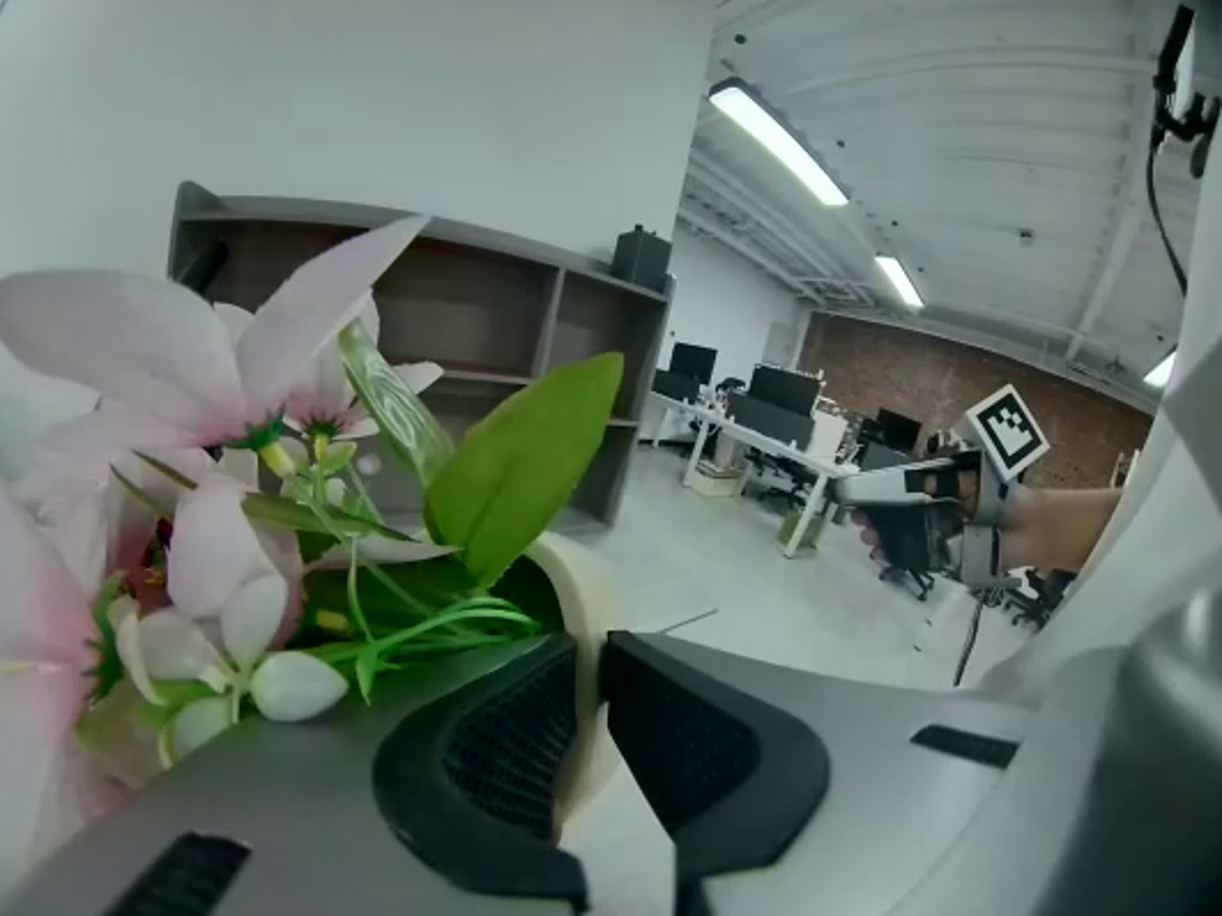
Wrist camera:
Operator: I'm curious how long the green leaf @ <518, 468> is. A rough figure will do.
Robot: 80 millimetres
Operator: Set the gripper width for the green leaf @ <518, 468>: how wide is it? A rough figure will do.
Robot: 34 millimetres
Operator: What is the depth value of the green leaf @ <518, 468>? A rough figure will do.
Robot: 102 millimetres
